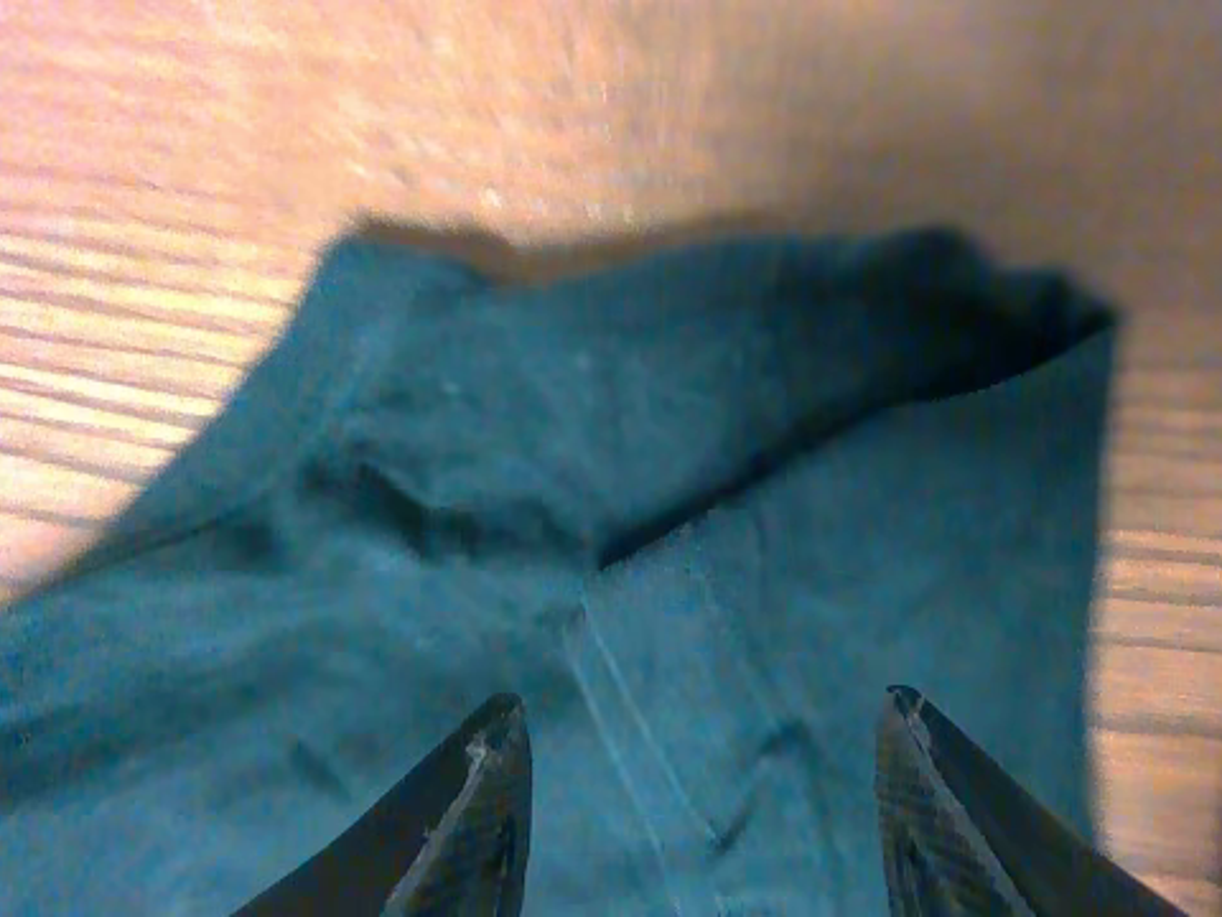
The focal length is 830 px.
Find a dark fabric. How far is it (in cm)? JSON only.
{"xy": [673, 495], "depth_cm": 16.6}
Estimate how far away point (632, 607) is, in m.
0.168
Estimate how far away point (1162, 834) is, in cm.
16.8
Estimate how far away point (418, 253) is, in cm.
16.4
